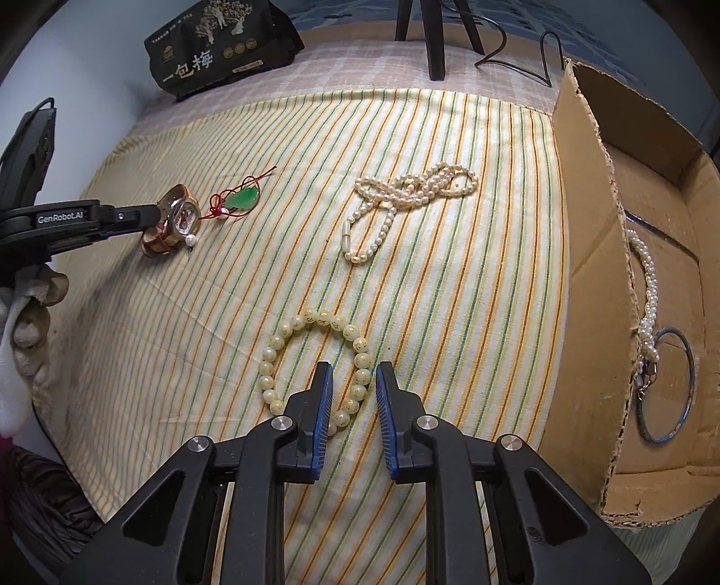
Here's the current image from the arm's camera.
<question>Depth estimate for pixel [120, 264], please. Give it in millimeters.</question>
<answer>194 millimeters</answer>
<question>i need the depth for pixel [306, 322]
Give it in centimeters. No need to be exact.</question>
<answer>14 centimeters</answer>
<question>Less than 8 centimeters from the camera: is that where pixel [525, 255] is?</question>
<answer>No</answer>
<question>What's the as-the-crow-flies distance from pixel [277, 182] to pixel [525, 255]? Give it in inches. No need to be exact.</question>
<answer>6 inches</answer>
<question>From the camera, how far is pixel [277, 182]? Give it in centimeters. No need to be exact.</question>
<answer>17 centimeters</answer>
